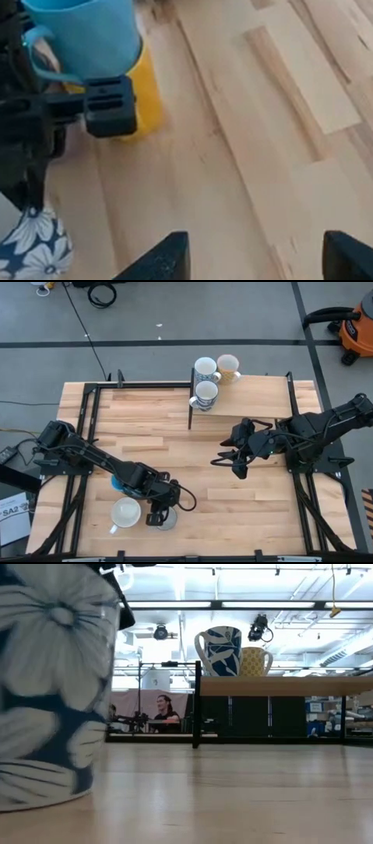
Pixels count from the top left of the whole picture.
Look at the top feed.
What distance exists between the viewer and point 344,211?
16.03 inches

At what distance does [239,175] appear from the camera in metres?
0.452

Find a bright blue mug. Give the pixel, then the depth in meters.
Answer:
(82, 17), 0.376 meters

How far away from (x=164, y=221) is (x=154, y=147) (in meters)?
0.089

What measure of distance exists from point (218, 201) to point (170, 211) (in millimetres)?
48

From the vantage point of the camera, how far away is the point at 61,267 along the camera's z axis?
1.386 ft

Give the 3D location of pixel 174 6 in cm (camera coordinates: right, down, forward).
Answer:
(-1.4, -17.6, 61.9)

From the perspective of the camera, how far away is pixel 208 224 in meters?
0.430

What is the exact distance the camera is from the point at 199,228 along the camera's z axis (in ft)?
1.407

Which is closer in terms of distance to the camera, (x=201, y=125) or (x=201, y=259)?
(x=201, y=259)

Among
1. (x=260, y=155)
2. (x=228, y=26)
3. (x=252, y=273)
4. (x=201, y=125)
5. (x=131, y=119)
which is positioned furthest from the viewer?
(x=228, y=26)

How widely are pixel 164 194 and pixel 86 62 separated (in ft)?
0.478

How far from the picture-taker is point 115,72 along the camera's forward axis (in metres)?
0.425

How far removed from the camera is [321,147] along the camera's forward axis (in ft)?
1.476

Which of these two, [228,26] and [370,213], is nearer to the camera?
[370,213]

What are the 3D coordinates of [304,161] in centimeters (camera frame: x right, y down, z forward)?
(11.7, 2.2, 44.5)

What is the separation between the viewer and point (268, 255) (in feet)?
1.310

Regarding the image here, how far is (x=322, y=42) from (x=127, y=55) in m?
0.238
